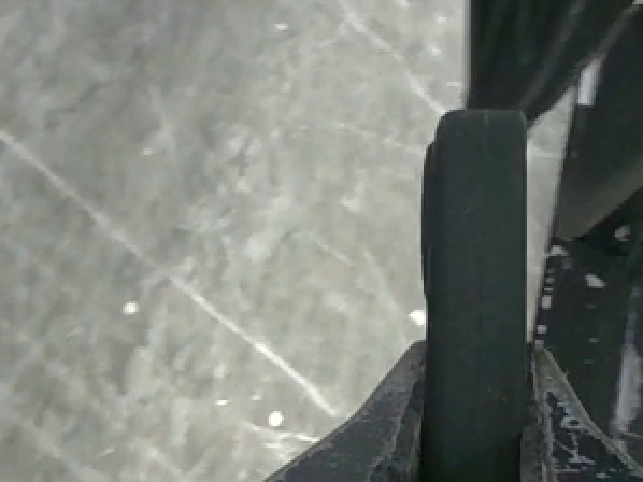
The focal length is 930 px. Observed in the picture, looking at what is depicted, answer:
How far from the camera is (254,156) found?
582 mm

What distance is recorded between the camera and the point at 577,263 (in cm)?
60.3

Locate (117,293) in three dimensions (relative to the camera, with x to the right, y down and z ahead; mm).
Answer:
(-103, 28, 520)

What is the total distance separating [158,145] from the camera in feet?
1.866

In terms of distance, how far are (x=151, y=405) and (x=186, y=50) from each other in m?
0.229

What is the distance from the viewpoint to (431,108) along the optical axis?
63.7 cm

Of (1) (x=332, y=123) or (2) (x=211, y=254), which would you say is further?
(1) (x=332, y=123)

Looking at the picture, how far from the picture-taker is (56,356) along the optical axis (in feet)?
1.631

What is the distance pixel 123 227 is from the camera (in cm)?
53.9

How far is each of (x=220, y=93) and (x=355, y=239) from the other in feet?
0.404

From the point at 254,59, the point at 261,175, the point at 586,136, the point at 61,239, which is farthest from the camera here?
the point at 254,59

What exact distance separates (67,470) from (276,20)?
31.5 centimetres

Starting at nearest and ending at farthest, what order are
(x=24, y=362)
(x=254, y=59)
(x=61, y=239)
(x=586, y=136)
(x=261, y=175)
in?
(x=586, y=136), (x=24, y=362), (x=61, y=239), (x=261, y=175), (x=254, y=59)

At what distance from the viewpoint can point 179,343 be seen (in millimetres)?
515

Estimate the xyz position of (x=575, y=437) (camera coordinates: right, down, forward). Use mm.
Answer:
(28, 22, 98)

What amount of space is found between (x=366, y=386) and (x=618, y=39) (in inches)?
11.84

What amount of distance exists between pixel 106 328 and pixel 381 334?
14.7cm

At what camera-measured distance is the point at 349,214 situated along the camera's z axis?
1.903 feet

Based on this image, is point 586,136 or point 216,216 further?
point 216,216

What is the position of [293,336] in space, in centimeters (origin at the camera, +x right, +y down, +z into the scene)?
(-1.3, 5.3, 53.3)

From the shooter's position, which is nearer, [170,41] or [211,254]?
[211,254]

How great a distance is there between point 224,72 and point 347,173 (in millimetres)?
98

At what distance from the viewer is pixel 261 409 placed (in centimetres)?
50.8
